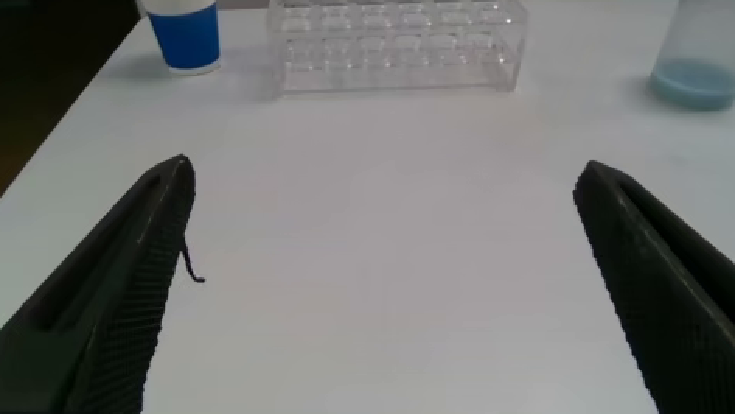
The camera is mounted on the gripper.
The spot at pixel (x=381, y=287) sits 0.312 metres from the camera.
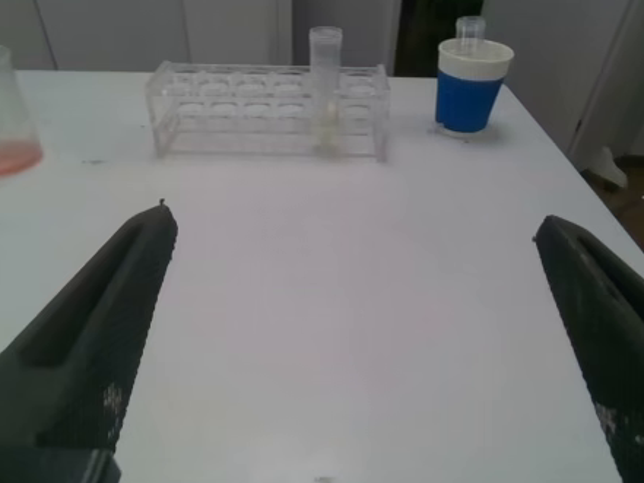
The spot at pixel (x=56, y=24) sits 1.319 metres from the camera.
